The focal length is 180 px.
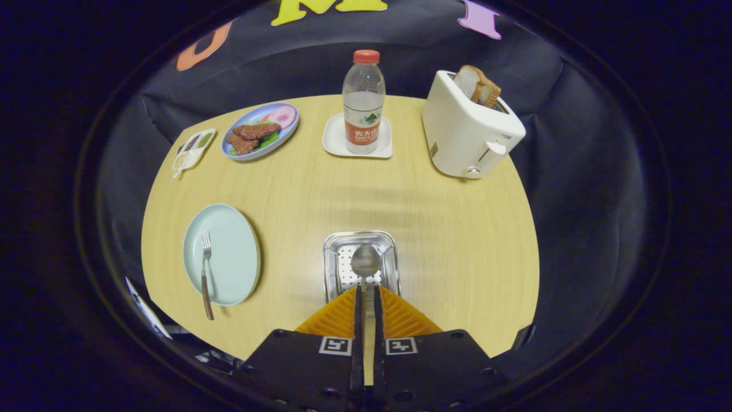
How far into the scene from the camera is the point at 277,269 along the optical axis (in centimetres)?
24.6

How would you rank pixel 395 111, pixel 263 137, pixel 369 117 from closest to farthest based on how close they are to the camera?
pixel 369 117 → pixel 263 137 → pixel 395 111

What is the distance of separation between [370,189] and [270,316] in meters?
0.301

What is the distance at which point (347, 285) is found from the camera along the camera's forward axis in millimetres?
235

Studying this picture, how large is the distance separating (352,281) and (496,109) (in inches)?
15.57

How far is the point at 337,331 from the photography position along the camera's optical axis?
3.00 inches

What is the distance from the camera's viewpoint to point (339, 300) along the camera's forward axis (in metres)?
0.114

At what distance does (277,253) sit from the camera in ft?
0.843

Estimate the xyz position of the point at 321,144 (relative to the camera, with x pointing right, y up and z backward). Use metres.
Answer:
(-0.104, 0.155, -0.349)

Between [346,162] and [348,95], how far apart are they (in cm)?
15.4

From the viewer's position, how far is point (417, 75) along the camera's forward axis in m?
0.426

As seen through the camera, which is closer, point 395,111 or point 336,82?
point 395,111

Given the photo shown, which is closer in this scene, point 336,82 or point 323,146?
point 323,146

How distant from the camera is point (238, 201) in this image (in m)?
0.286

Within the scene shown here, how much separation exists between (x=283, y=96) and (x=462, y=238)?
72.1 centimetres

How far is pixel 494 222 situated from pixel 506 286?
15.1cm

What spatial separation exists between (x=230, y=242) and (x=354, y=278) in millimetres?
228

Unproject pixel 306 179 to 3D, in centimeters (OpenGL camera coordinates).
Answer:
(-11.7, 6.2, -31.4)

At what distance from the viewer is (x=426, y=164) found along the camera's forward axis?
0.343 m

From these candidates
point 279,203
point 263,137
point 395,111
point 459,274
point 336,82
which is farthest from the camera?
point 336,82

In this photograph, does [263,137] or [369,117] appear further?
[263,137]

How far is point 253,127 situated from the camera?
1.051ft

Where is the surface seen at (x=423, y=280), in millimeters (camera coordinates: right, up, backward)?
(80, -123, -256)
